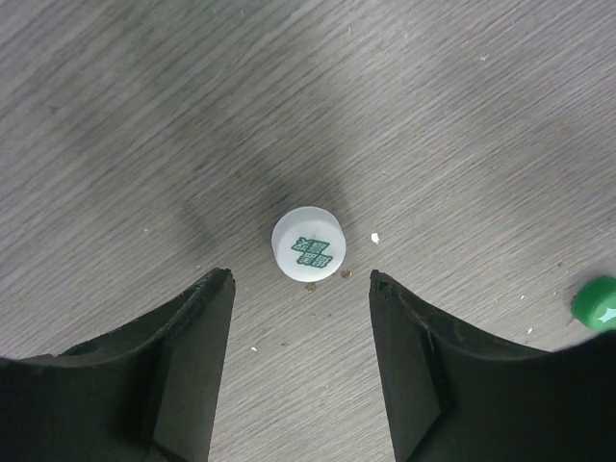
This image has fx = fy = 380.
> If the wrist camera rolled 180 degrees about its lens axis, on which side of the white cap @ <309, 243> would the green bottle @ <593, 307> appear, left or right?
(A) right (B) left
(B) left
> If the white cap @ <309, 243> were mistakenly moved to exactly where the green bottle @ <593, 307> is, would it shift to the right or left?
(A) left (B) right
(B) right
